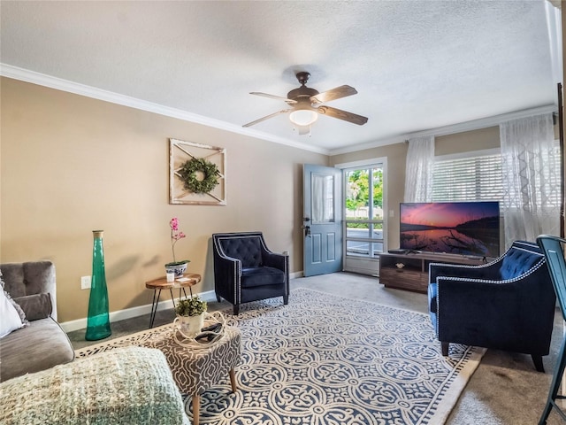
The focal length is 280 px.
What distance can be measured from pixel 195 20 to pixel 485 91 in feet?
9.67

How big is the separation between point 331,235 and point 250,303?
2243 millimetres

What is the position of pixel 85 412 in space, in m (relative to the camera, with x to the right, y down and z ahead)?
(-0.34, 0.35, 0.48)

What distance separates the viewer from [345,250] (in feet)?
18.1

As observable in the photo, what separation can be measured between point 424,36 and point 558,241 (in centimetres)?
164

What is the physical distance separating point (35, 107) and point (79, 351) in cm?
221

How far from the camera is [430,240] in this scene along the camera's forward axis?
158 inches

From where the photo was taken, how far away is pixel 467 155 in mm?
4004

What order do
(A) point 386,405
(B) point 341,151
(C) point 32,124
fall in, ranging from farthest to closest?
(B) point 341,151
(C) point 32,124
(A) point 386,405

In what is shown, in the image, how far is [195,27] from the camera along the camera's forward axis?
76.2 inches

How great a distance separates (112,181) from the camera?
298 centimetres

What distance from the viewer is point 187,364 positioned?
1.46m

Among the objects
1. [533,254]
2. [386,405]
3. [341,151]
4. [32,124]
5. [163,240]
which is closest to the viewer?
[386,405]

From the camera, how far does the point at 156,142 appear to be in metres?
3.32

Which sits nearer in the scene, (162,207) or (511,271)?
(511,271)

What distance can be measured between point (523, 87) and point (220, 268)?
12.6 feet

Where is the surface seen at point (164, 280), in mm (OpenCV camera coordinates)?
(-1227, 703, 2887)

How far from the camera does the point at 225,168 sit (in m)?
3.95

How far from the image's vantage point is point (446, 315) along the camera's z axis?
218cm

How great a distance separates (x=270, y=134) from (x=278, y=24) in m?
2.58

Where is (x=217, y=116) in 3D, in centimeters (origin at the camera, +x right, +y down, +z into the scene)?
(-87, -127, 367)

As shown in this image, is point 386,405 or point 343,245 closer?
point 386,405

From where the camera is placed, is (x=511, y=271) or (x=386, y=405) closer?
(x=386, y=405)
